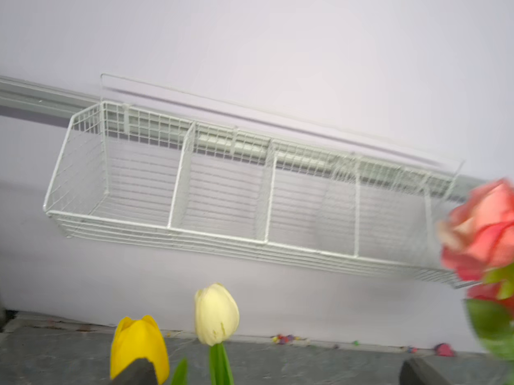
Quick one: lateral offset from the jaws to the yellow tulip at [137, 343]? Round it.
Left 3in
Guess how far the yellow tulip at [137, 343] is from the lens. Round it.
Approximately 7in
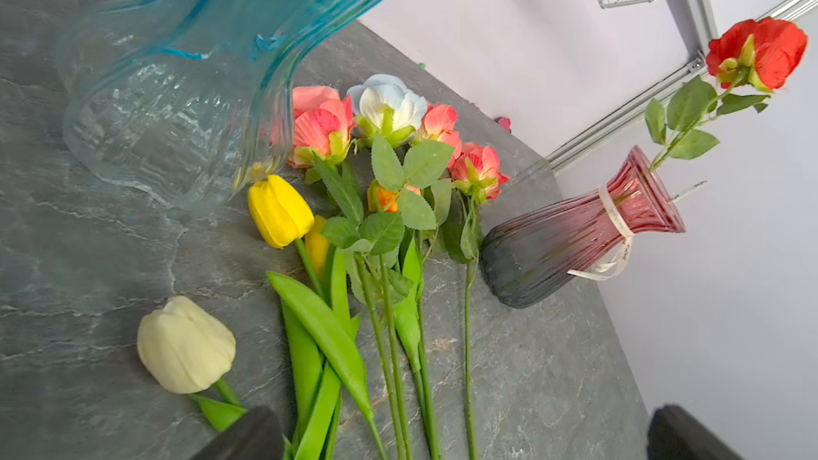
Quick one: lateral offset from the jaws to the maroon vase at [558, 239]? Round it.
Right 5in
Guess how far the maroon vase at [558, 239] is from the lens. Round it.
Approximately 17in
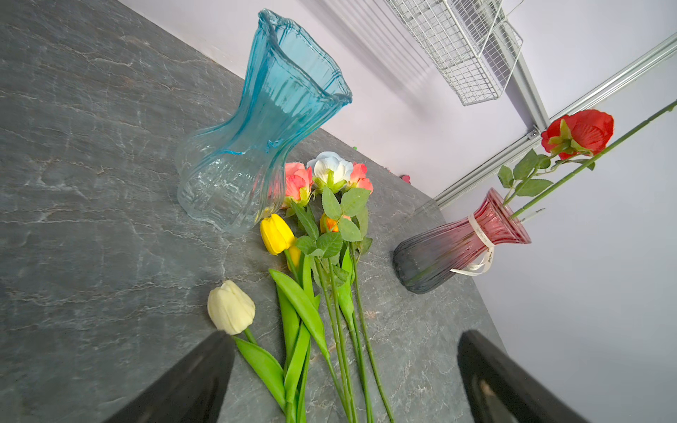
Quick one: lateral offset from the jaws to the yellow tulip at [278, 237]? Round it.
Left 3in
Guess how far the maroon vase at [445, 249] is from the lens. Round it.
Approximately 17in
